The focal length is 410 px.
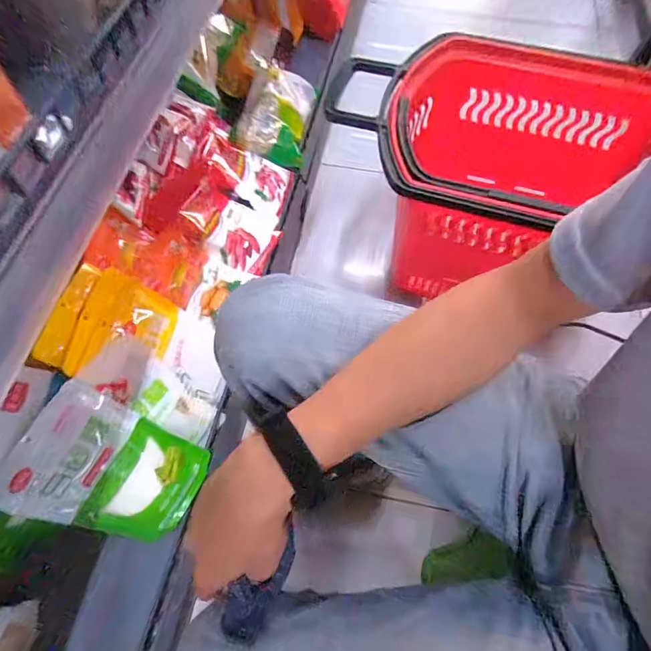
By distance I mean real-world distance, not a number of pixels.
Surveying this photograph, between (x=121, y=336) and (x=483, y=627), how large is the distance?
0.494m

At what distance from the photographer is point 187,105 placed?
29.19 inches

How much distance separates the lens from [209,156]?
73.3cm

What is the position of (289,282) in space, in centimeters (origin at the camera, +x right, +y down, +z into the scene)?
(-3.1, -3.7, 35.5)

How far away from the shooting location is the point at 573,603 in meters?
0.318

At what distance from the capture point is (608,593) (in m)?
0.312

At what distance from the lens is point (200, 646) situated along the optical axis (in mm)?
322

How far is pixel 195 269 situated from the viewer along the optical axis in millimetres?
679

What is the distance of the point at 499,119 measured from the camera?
2.408ft

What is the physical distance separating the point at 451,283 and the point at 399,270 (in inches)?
4.19

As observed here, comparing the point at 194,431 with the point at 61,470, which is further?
the point at 194,431

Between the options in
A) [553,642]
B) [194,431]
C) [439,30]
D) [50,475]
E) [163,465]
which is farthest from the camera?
[439,30]

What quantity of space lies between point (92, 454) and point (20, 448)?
7.3 cm

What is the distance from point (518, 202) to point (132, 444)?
1.918ft

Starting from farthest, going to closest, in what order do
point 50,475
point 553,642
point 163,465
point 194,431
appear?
point 194,431 → point 163,465 → point 50,475 → point 553,642

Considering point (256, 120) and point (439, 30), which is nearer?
point (256, 120)

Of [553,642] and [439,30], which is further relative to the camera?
[439,30]

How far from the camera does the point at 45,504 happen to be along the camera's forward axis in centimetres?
47.6

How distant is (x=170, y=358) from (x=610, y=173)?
2.719 ft

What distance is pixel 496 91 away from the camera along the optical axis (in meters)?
0.694

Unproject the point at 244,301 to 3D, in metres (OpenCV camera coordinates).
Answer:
(-0.067, -0.020, 0.344)

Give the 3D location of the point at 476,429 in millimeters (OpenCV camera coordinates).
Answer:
(137, 94, 374)

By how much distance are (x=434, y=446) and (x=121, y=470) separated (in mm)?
390
